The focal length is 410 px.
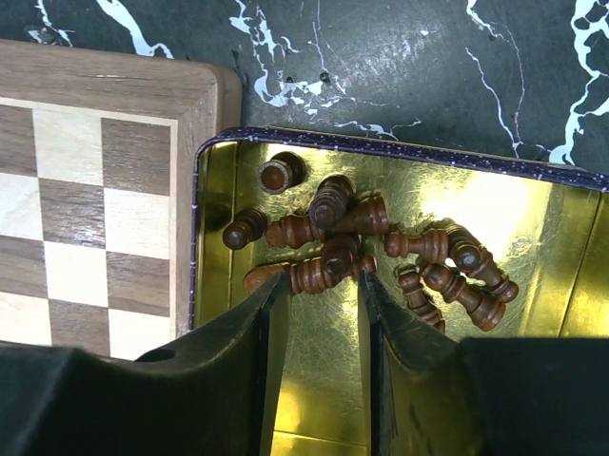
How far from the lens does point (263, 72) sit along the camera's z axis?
0.624 ft

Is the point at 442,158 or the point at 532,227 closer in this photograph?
the point at 442,158

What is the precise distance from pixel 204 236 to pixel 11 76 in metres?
0.110

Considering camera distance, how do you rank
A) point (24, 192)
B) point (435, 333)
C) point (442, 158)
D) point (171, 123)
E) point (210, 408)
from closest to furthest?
point (210, 408), point (435, 333), point (442, 158), point (171, 123), point (24, 192)

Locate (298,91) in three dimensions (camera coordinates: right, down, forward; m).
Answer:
(-0.002, -0.062, 0.190)

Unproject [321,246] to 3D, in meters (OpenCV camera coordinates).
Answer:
(0.009, 0.009, 0.200)

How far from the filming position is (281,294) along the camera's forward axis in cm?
13.8

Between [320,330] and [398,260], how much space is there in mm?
56

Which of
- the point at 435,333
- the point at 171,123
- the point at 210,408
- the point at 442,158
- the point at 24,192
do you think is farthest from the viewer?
the point at 24,192

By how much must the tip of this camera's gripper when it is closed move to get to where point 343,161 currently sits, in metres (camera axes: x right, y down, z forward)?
(0.012, -0.050, 0.041)

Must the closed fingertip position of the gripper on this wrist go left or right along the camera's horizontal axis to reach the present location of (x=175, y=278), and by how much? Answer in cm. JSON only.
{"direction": "left", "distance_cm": 6.6}

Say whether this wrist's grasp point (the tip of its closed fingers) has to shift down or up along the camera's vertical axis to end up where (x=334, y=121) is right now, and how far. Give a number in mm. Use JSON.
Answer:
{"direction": "up", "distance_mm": 69}

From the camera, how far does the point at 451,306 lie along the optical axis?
0.201m

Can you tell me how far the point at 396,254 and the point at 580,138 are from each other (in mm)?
98

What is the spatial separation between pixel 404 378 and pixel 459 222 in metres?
0.153

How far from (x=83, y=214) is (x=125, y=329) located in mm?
59

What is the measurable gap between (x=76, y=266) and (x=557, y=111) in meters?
0.232

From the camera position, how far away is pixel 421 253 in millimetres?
183

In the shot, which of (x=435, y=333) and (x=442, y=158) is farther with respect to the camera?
(x=442, y=158)

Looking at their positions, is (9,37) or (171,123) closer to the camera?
(171,123)

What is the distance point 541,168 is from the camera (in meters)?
0.139

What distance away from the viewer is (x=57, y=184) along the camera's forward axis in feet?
0.638

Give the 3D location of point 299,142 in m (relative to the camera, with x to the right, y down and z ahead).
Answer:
(-0.001, -0.029, 0.142)

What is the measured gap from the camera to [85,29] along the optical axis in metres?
0.199

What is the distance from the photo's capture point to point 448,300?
0.185 m

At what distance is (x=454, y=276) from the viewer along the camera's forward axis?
0.187 meters

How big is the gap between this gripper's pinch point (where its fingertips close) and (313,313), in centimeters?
6.9
